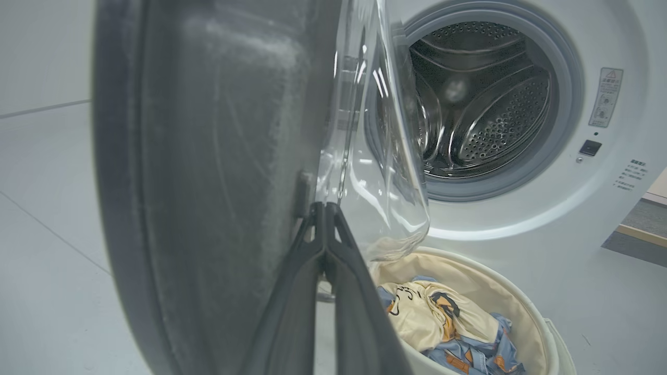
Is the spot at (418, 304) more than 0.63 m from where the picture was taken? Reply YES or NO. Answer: NO
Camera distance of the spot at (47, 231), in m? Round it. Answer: Roughly 0.71 m from the viewpoint.
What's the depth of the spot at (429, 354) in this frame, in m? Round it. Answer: 0.41 m or so.
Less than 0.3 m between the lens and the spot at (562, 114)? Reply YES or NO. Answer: NO
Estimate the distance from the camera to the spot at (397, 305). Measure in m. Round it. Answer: I'd estimate 0.42 m.
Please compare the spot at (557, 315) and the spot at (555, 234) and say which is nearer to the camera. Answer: It looks like the spot at (555, 234) is nearer.
